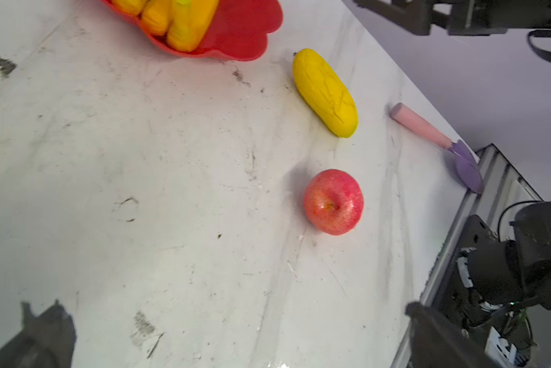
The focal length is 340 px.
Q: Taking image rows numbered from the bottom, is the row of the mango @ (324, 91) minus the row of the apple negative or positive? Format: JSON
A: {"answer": "positive"}
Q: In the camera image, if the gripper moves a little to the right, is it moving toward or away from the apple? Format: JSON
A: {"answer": "toward"}
